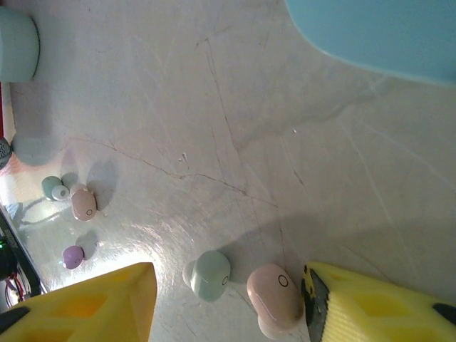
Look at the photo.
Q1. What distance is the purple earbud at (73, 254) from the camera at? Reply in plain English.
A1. In this image, the depth of the purple earbud at (73, 254) is roughly 23.0 cm.

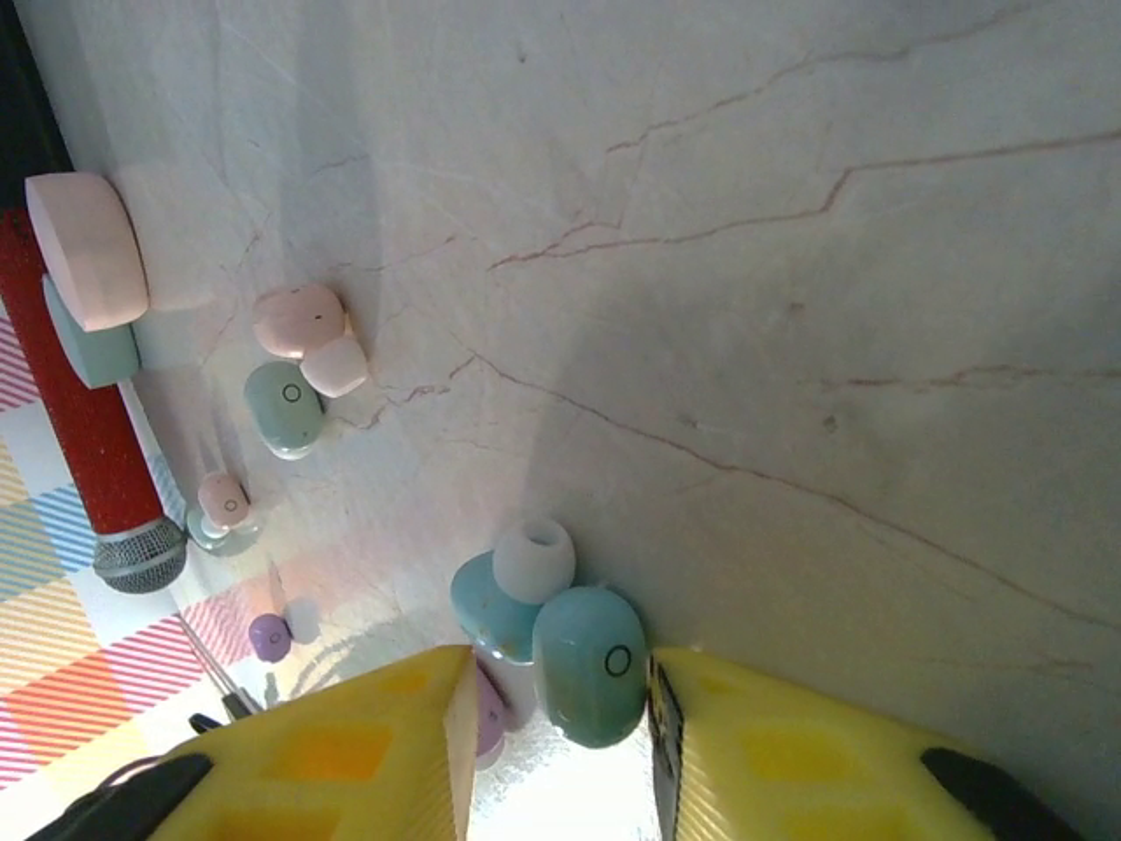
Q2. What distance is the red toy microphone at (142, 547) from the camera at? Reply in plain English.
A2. In this image, the depth of the red toy microphone at (142, 547) is roughly 40.7 cm.

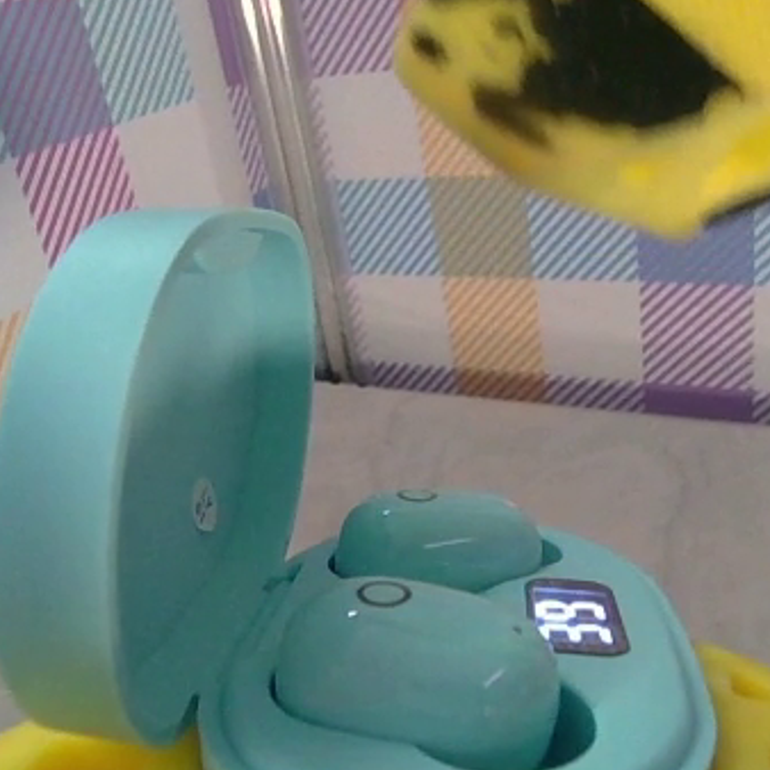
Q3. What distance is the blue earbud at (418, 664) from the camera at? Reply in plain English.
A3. In this image, the depth of the blue earbud at (418, 664) is roughly 6.1 cm.

